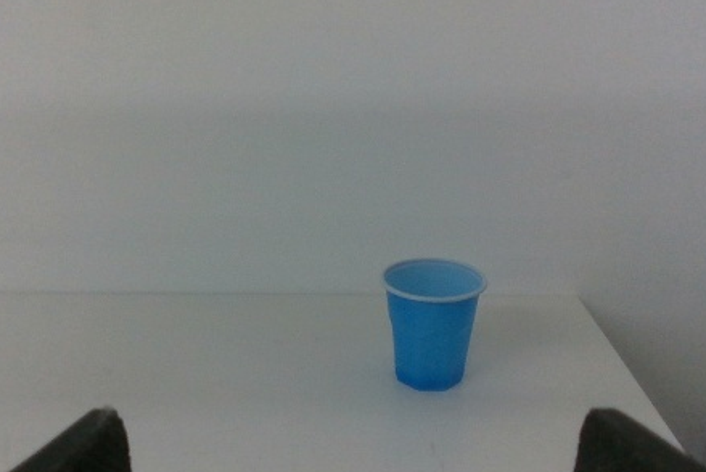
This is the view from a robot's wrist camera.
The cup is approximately five centimetres in width.
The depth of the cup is forty-seven centimetres.
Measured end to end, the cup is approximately nine centimetres.
